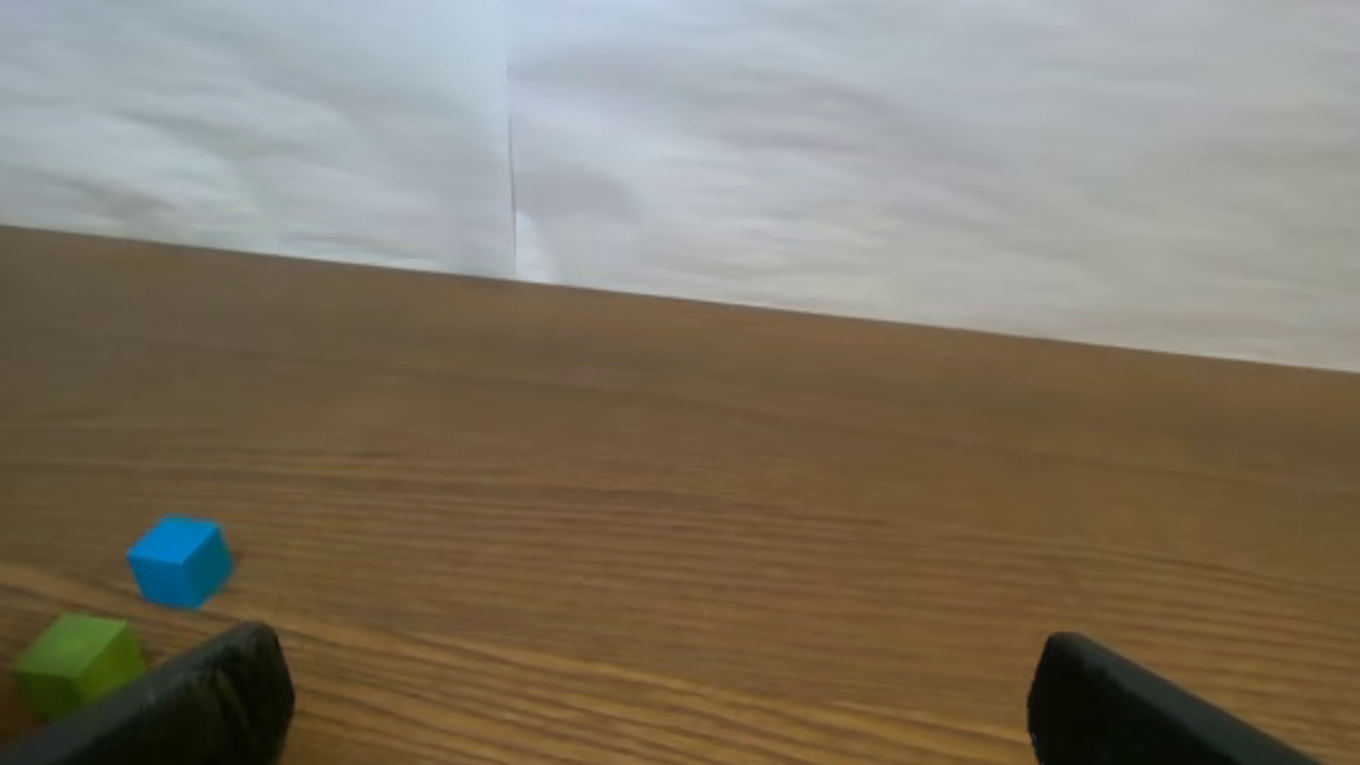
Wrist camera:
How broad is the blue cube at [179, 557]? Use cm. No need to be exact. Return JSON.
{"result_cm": 4}

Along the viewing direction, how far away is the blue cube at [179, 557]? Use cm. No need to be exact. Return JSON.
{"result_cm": 32}

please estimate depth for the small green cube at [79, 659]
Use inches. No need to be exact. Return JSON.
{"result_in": 11}

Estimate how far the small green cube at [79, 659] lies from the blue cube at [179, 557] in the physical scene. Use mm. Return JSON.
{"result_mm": 58}

